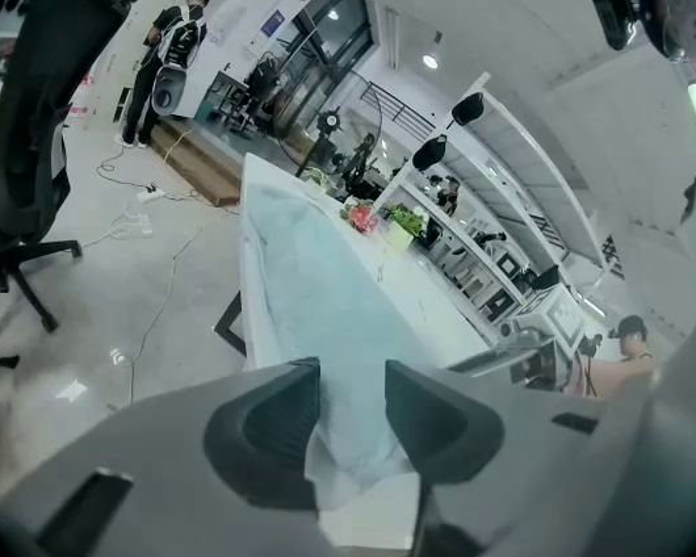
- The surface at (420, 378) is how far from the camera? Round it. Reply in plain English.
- Looks like 8 cm.
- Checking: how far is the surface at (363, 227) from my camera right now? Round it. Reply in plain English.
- Estimated at 56 cm.
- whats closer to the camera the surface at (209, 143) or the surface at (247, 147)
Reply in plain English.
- The surface at (209, 143) is closest.
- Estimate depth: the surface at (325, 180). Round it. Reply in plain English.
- Maybe 47 cm.
